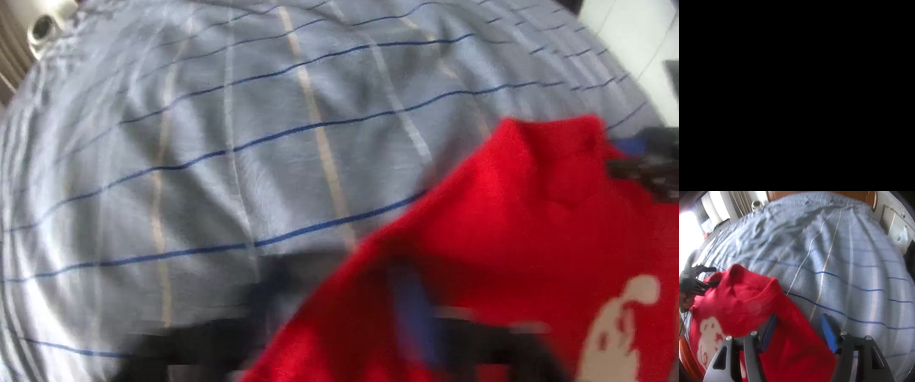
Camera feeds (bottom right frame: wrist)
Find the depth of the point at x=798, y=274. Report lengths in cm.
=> 15.7
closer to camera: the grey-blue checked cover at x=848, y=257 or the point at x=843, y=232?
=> grey-blue checked cover at x=848, y=257
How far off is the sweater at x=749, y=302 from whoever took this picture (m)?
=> 0.133
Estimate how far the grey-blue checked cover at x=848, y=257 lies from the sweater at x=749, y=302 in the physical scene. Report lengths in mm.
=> 210
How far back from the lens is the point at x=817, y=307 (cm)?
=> 12.6
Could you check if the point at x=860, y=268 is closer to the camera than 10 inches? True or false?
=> True
